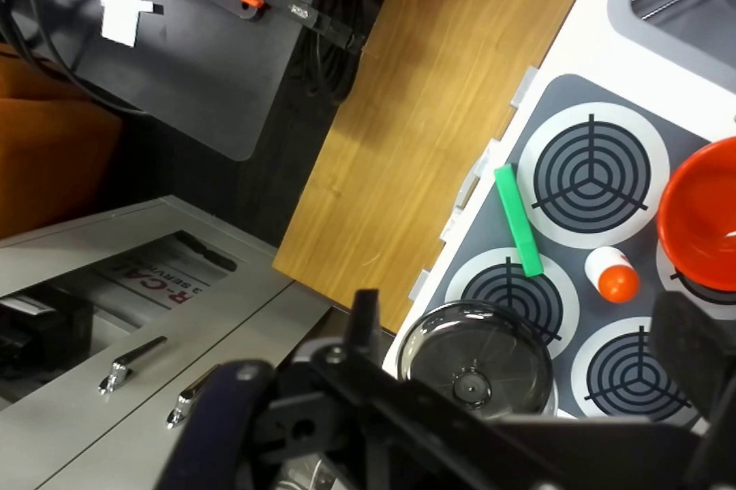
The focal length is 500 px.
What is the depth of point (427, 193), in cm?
95.0
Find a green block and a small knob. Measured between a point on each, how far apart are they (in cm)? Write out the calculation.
Green block: pixel (518, 221), depth ≈ 39.5 cm
Small knob: pixel (472, 388), depth ≈ 36.5 cm
Gap across the image ≈ 13.0 cm
Depth gap = 39.5 - 36.5 = 3.0 cm
Distance = √(gap across the image² + depth gap²) = √(13.0² + 3.0²) = 13.3 cm
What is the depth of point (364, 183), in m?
0.959
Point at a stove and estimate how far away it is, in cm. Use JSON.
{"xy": [593, 313], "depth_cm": 43.1}
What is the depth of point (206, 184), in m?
1.372
